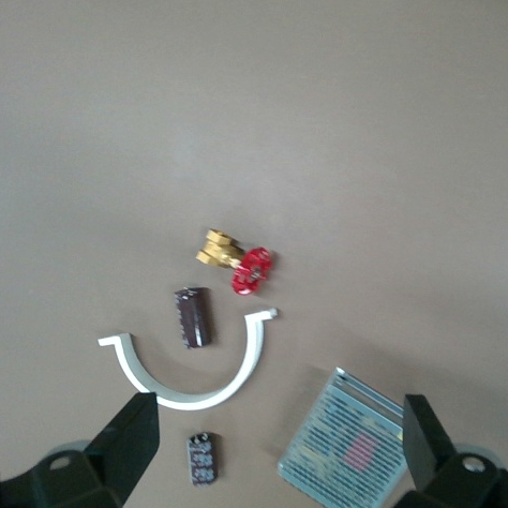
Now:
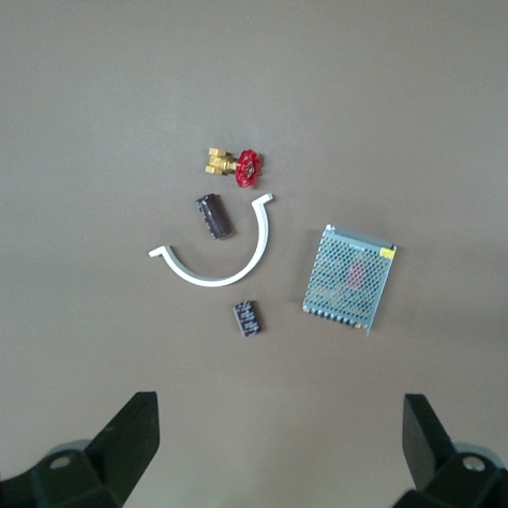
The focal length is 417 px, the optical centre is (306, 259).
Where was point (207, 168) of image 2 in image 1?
[200, 255]
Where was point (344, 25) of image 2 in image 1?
[425, 119]
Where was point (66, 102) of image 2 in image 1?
[53, 124]
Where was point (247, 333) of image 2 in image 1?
[195, 482]
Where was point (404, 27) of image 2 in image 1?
[504, 142]
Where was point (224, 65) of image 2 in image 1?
[257, 130]
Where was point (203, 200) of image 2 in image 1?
[185, 295]
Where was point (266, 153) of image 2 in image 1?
[282, 254]
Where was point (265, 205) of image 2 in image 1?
[263, 321]
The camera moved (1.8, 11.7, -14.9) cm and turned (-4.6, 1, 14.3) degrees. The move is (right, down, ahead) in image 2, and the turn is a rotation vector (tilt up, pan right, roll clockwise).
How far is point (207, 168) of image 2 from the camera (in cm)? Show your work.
Same point in image 1: (200, 255)
Lens distortion: small
With the camera's turn undone = (200, 255) rotated by (4.6, -1, -14.3) degrees = (190, 249)
Parallax in y = 249 - 168 = 81 px
Pixels from centre = 249 - 259 = -10 px
Depth = (focal length * move down - pixels from centre * move ahead) / parallax = (417 * 11.7 - (-10) * (-14.9)) / 81 = (4878.9 - 149) / 81 = 4729.9 / 81 = 58.4 cm
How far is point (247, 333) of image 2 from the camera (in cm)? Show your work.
Same point in image 1: (195, 482)
Lens distortion: small
With the camera's turn undone = (195, 482) rotated by (4.6, -1, -14.3) degrees = (244, 462)
Parallax in y = 462 - 333 = 129 px
Pixels from centre = 462 - 259 = 203 px
Depth = (focal length * move down - pixels from centre * move ahead) / parallax = (417 * 11.7 - 203 * (-14.9)) / 129 = (4878.9 - (-3024.7)) / 129 = 7903.6 / 129 = 61.3 cm
